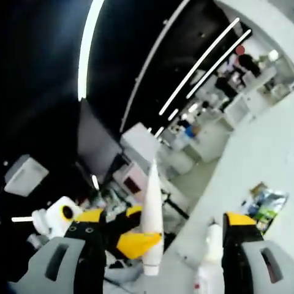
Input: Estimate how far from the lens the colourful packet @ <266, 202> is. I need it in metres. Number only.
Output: 0.22
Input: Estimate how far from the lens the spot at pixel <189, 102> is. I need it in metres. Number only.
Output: 4.43
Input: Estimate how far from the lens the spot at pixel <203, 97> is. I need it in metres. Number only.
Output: 4.09
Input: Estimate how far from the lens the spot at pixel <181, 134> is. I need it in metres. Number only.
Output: 3.19
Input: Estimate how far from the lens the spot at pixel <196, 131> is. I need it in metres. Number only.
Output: 2.86
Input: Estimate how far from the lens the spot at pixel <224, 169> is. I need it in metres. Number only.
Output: 0.62
